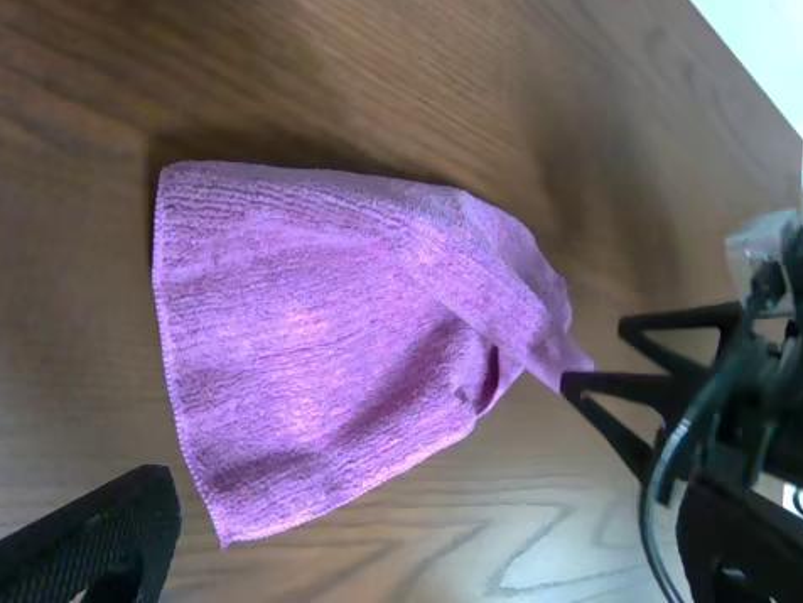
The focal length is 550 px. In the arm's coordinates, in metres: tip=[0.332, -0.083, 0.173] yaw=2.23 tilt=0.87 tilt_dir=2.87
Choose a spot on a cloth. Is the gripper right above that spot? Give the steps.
Cloth: at (363, 298)
Where the gripper would land: (121, 384)
Error right in the picture: about 0.113 m
Error up in the picture: about 0.039 m
Picture right, in the arm's axes = (cos(yaw), sin(yaw)) = (cos(2.23), sin(2.23)) = (-0.612, 0.790)
Picture up, in the arm's axes = (-sin(yaw), cos(yaw)) = (-0.790, -0.612)
Move = error right * picture right + error up * picture up = 0.113 * (-0.612, 0.790) + 0.039 * (-0.790, -0.612) = (-0.100, 0.065) m
Goal = tip + move = (0.332, -0.083) + (-0.100, 0.065) = (0.232, -0.018) m
Distance to move = sqrt((-0.100)^2 + 0.065^2) = 0.119 m
Lined up (within 0.02 m)? 0.119 >= 0.02, so no
